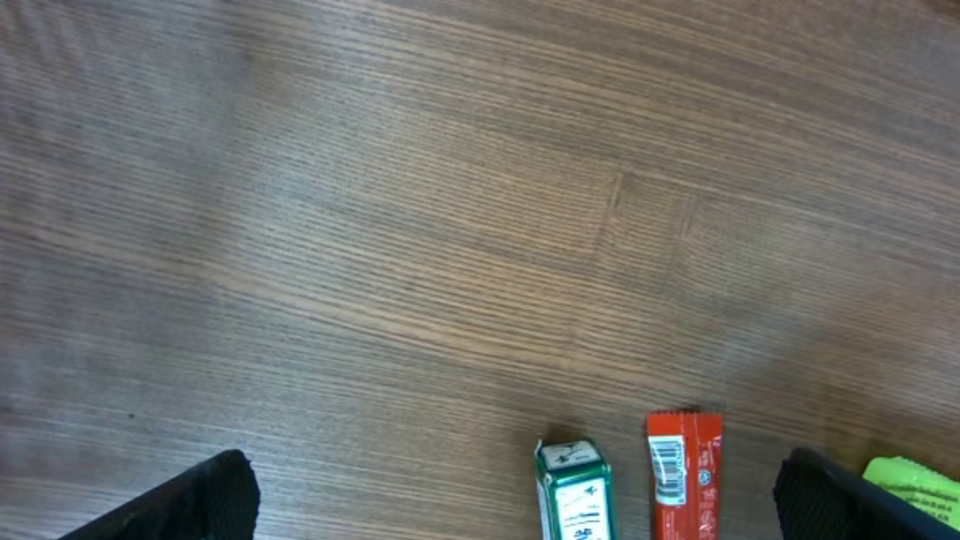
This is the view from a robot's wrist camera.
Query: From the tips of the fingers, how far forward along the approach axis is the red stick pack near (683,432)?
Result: About 123 mm.
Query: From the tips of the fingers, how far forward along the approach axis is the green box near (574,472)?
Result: About 96 mm.
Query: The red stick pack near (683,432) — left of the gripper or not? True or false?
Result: false
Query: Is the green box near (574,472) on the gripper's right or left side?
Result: The answer is right.
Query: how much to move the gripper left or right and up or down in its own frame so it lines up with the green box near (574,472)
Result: To line the gripper up with the green box near (574,472) in its own frame, it should move 24 mm to the right and 94 mm down.
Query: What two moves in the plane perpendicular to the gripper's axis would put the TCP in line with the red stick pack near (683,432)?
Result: Go 77 mm to the right and 95 mm down.
